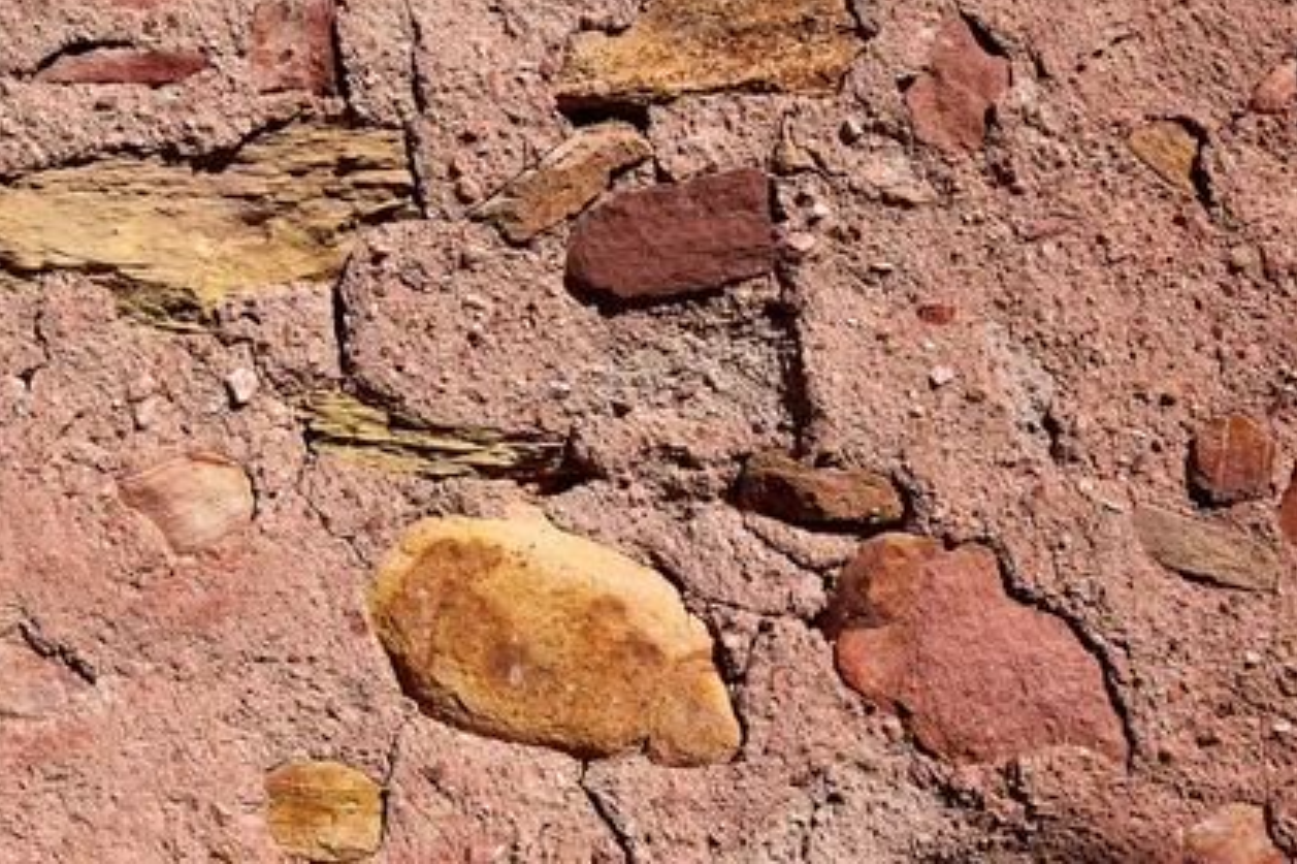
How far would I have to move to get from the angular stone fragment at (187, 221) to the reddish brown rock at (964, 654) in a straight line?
The vector from the angular stone fragment at (187, 221) to the reddish brown rock at (964, 654) has a length of 0.48m.

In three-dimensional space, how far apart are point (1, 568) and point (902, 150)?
A string stretched from point (1, 568) to point (902, 150) would measure 0.54m.

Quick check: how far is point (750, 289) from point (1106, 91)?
Point (1106, 91) lies at a distance from point (750, 289) of about 0.22m.

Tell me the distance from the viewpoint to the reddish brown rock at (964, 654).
The estimated depth of the reddish brown rock at (964, 654) from the camera is 1.39m.

